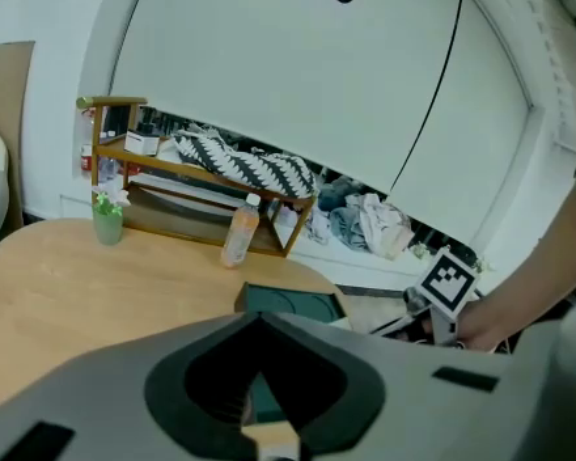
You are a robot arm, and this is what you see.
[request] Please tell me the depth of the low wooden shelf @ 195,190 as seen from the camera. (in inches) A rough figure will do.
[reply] Roughly 40 in from the viewpoint.
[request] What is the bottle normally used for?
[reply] Holding a drink
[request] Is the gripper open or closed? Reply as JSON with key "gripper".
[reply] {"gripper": "closed"}
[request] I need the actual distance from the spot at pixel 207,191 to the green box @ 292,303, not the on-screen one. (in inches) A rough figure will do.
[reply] Roughly 34 in in a straight line.
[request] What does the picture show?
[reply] A gripper's-eye view of a wooden table with a bottle, a small flower pot and a green tray on it, with a wooden shelf, piled cloth and a large pale blind behind, and someone's arm at the right.
